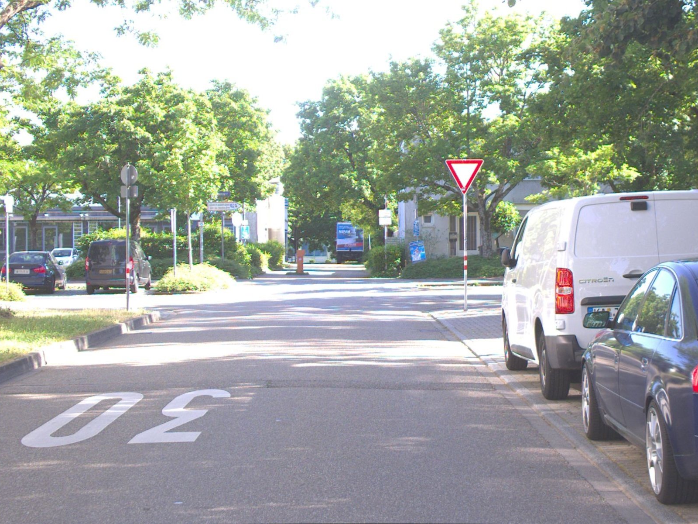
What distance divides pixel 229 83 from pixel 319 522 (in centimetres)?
5278

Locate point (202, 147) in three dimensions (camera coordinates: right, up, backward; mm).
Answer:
(-4968, 3833, -50677)

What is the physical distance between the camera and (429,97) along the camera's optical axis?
58.2 meters

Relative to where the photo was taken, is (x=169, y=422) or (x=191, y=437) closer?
(x=191, y=437)

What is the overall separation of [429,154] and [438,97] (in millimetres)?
2538

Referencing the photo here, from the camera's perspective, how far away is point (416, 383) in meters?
16.2

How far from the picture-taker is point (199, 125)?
167 feet

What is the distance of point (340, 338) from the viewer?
2282cm

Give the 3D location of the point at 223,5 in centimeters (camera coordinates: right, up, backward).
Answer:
(-234, 475, -2792)

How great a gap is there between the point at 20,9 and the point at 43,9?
41 centimetres

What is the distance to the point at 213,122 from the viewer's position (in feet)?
196

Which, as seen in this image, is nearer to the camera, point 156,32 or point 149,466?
point 149,466

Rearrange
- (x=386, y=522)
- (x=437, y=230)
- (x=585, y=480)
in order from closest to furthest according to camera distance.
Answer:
1. (x=386, y=522)
2. (x=585, y=480)
3. (x=437, y=230)

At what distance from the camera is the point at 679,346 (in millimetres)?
8745

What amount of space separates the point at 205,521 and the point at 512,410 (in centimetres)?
603

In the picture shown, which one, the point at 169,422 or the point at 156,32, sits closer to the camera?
the point at 169,422

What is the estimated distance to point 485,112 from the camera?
59961 mm

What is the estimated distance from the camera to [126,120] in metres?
56.6

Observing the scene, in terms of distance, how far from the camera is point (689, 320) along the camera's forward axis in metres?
8.76

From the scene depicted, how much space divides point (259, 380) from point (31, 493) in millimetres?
7018

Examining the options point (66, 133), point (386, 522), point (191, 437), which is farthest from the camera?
point (66, 133)

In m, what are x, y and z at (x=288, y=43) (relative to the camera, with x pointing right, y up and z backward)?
(-1.10, 3.95, -27.18)

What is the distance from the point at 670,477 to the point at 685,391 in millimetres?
626
